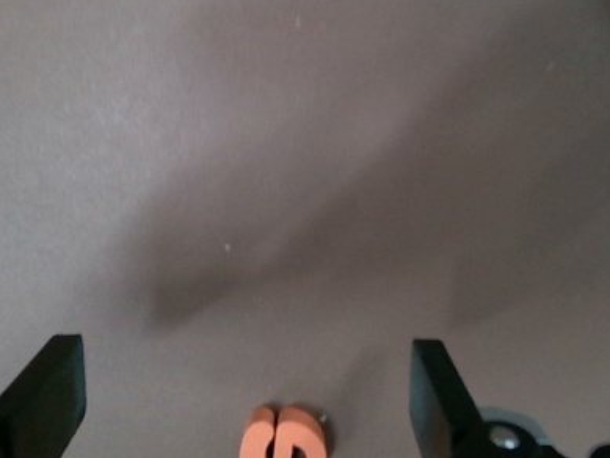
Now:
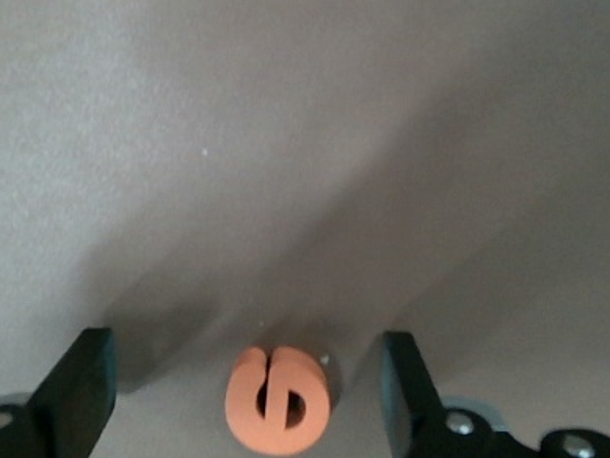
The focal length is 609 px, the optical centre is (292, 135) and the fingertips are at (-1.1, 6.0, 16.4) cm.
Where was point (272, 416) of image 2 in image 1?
out of view
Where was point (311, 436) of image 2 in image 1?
out of view
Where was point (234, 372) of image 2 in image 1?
[247, 429]
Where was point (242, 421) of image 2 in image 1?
out of view
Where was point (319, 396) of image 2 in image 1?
[317, 449]
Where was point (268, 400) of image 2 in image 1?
[275, 453]
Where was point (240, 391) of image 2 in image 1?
[252, 446]
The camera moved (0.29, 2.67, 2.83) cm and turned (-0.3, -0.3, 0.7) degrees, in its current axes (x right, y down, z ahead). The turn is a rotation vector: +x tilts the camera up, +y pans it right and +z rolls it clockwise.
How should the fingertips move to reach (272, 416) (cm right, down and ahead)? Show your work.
Match in image 1: out of view, so can't triangulate
Depth ≈ 14.8 cm
Right of the camera = (x - centre x) × depth / focal length = (272 - 292) × 14.8 / 609 = -0.5 cm
Down from the camera = (y - centre y) × depth / focal length = (416 - 135) × 14.8 / 609 = 6.8 cm
Offset = (right, down, depth) - fingertips = (-0.5, 6.8, 14.8) - (-1.1, 6.0, 16.4) = (0.6, 0.8, -1.6) cm
If I closed now, would that point be between the fingertips? yes
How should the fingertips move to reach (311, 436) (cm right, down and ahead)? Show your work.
Match in image 1: out of view, so can't triangulate
Depth ≈ 14.8 cm
Right of the camera = (x - centre x) × depth / focal length = (311 - 292) × 14.8 / 609 = 0.5 cm
Down from the camera = (y - centre y) × depth / focal length = (436 - 135) × 14.8 / 609 = 7.3 cm
Offset = (right, down, depth) - fingertips = (0.5, 7.3, 14.8) - (-1.1, 6.0, 16.4) = (1.6, 1.3, -1.6) cm
If I closed now, would that point be between the fingertips? maybe
